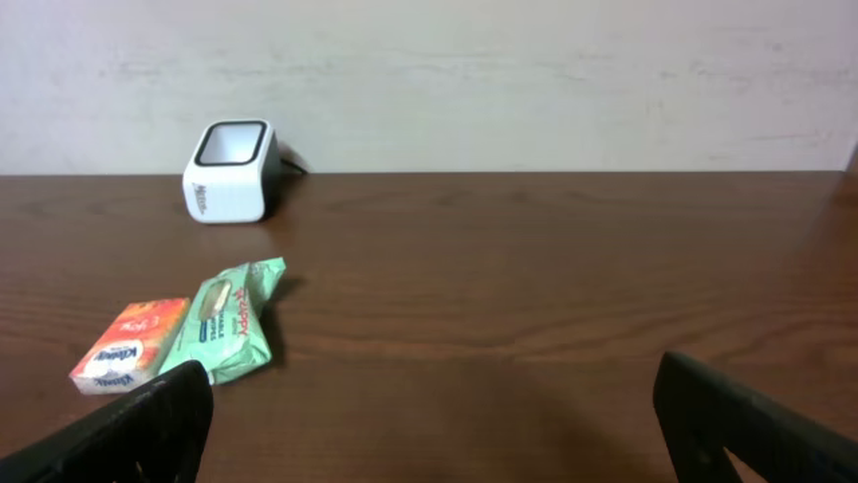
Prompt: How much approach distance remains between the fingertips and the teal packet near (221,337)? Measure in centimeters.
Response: ~16.5 centimeters

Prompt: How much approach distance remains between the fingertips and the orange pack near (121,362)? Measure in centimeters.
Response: ~14.9 centimeters

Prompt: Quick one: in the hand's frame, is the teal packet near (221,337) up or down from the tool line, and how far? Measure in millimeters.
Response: Down: 109 millimeters

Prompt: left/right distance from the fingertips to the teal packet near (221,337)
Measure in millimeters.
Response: Left: 138 millimeters

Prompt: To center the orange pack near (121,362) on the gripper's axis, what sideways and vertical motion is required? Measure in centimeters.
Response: Left: 19.9 centimeters, down: 11.8 centimeters

